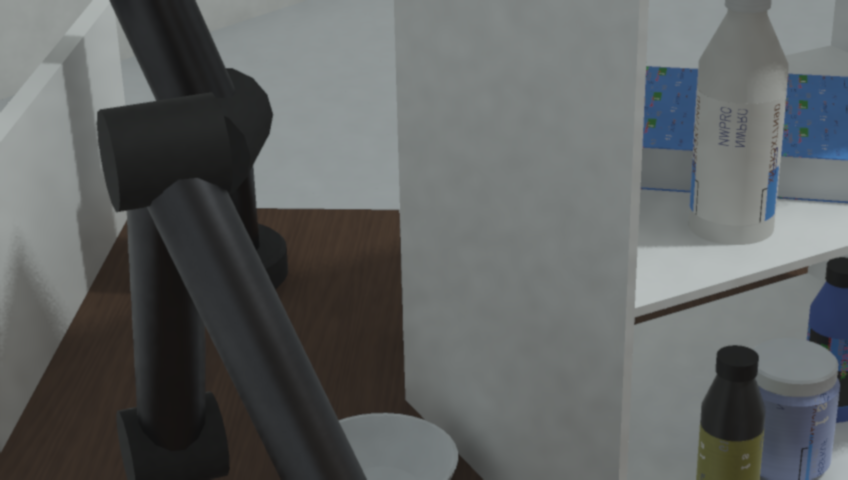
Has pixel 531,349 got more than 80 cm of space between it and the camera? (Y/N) Y.
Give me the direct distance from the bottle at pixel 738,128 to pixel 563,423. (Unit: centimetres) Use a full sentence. Pixel 563,423 lies at a distance from the bottle at pixel 738,128 of about 24.1 cm.
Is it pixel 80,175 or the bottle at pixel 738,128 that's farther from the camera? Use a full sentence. Of pixel 80,175 and the bottle at pixel 738,128, the more distant from the viewpoint is pixel 80,175.
